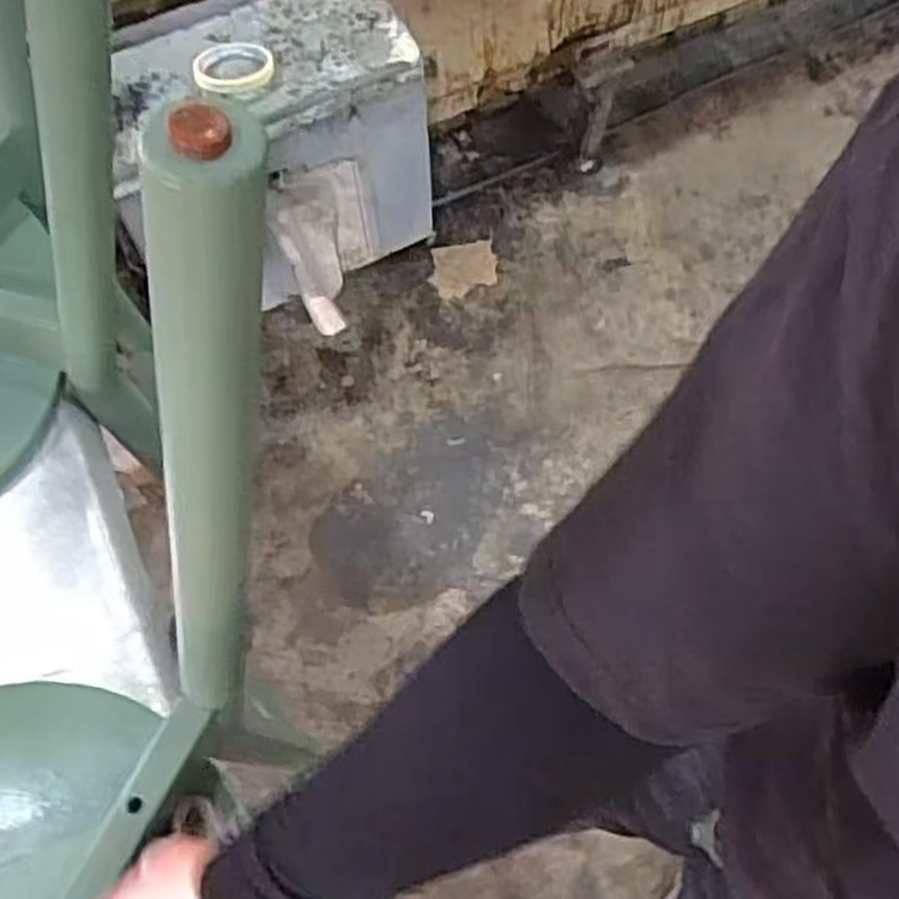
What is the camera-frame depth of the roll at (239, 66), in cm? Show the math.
Opposite edges: (192, 70), (276, 68)
Physical size across the view ≈ 9.9 cm
Apparent size = √((276 − 192)² + (70 − 68)²) = 84 px
Focal length ≈ 910 px
Distance from the camera = focal length × physical size / apparent size = 910 × 9.9 / 84 = 107.2 cm
